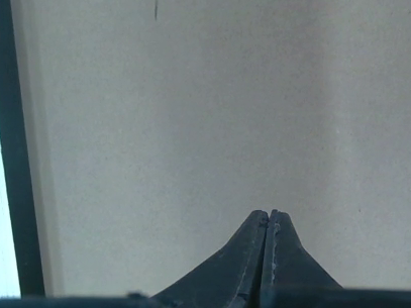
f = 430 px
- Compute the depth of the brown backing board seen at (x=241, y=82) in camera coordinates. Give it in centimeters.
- 24.0 cm
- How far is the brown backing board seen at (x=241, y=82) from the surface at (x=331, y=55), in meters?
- 0.051 m
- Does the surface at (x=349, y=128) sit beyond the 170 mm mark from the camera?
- Yes
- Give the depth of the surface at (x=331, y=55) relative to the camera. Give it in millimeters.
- 225 mm
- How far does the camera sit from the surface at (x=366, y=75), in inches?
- 8.7 in
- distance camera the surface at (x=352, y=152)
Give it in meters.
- 0.229 m
